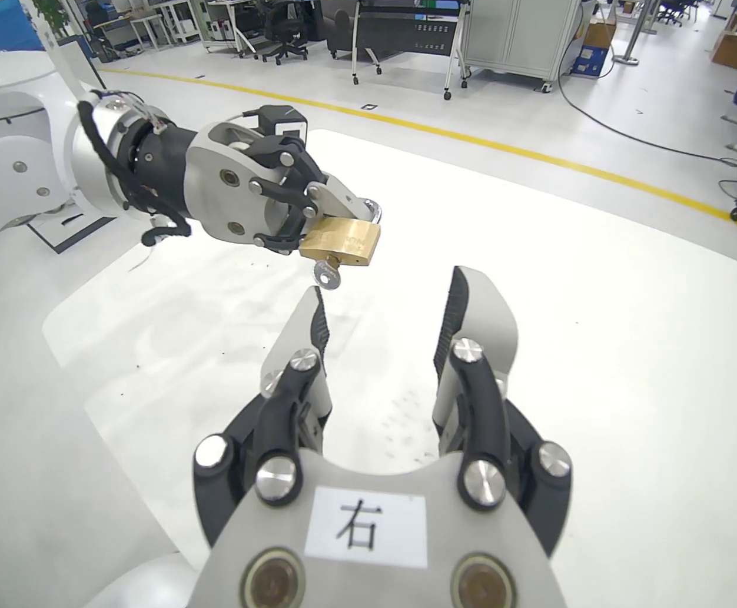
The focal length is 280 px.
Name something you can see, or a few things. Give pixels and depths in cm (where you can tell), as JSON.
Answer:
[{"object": "small silver key", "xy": [326, 275]}, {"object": "padlock", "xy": [342, 239], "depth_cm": 19.1}]

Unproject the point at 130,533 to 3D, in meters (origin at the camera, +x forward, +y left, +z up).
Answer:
(0.813, 0.735, -0.715)

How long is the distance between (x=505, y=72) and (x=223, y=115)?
9.364ft

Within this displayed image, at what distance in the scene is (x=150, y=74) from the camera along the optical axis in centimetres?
357.3

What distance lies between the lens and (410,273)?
0.352 m

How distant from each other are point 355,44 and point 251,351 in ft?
11.555

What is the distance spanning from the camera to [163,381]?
0.307 m

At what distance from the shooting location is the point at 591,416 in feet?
0.803

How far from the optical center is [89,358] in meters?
0.334

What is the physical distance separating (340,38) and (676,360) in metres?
4.420

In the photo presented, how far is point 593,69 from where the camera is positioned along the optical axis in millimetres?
2505

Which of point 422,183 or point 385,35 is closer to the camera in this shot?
point 422,183

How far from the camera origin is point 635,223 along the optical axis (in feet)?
1.191

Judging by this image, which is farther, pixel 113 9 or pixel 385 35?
pixel 113 9

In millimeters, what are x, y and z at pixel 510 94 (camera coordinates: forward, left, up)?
(2315, -1276, 1875)

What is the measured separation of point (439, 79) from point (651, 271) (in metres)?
3.236

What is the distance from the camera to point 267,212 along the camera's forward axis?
0.194 m

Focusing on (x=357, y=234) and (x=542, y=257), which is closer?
(x=357, y=234)
